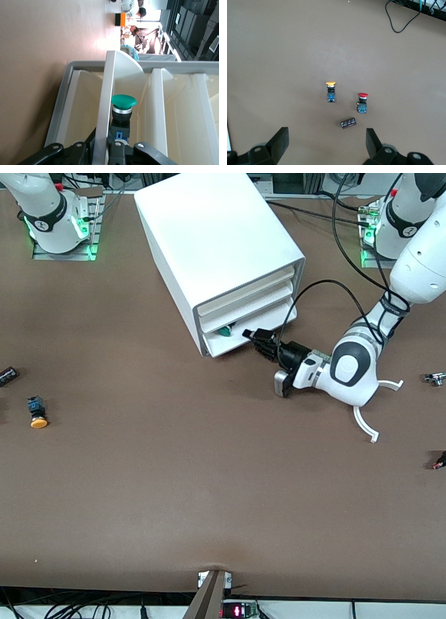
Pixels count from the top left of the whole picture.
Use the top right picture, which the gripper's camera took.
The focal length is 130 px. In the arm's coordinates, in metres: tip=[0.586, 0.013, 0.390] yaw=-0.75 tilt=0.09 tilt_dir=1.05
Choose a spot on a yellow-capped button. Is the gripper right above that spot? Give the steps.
Yellow-capped button: pixel (331, 91)
Spot straight below the gripper: (335, 94)
Error right in the image ≈ -0.017 m
Error up in the image ≈ 0.014 m
Image right, in the arm's axes = (cos(yaw), sin(yaw)) = (cos(-0.75), sin(-0.75)) = (0.732, -0.682)
Image up, in the arm's axes = (-sin(yaw), cos(yaw)) = (0.682, 0.732)
Move = error right * image right + error up * image up = -0.017 * (0.732, -0.682) + 0.014 * (0.682, 0.732) = (-0.003, 0.022) m
Target = tip + move = (0.586, 0.013) + (-0.003, 0.022) = (0.583, 0.035) m
Length of the move = sqrt((-0.003)^2 + 0.022^2) = 0.022 m
Lined up (within 0.02 m)? 0.022 >= 0.02, so no
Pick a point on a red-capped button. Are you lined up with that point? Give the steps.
Red-capped button: pixel (362, 102)
Spot straight below the gripper: (335, 94)
Error right in the image ≈ 0.107 m
Error up in the image ≈ -0.031 m
Image right, in the arm's axes = (cos(yaw), sin(yaw)) = (cos(-0.75), sin(-0.75)) = (0.732, -0.682)
Image up, in the arm's axes = (-sin(yaw), cos(yaw)) = (0.682, 0.732)
Move = error right * image right + error up * image up = 0.107 * (0.732, -0.682) + (-0.031) * (0.682, 0.732) = (0.057, -0.096) m
Target = tip + move = (0.586, 0.013) + (0.057, -0.096) = (0.643, -0.083) m
Length of the move = sqrt(0.057^2 + (-0.096)^2) = 0.112 m
Lined up (within 0.02 m)? 0.112 >= 0.02, so no
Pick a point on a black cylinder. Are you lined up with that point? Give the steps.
Black cylinder: pixel (348, 122)
Spot straight below the gripper: (335, 94)
Error right in the image ≈ 0.053 m
Error up in the image ≈ -0.111 m
Image right, in the arm's axes = (cos(yaw), sin(yaw)) = (cos(-0.75), sin(-0.75)) = (0.732, -0.682)
Image up, in the arm's axes = (-sin(yaw), cos(yaw)) = (0.682, 0.732)
Move = error right * image right + error up * image up = 0.053 * (0.732, -0.682) + (-0.111) * (0.682, 0.732) = (-0.037, -0.117) m
Target = tip + move = (0.586, 0.013) + (-0.037, -0.117) = (0.549, -0.104) m
Length of the move = sqrt((-0.037)^2 + (-0.117)^2) = 0.123 m
Lined up (within 0.02 m)? 0.123 >= 0.02, so no
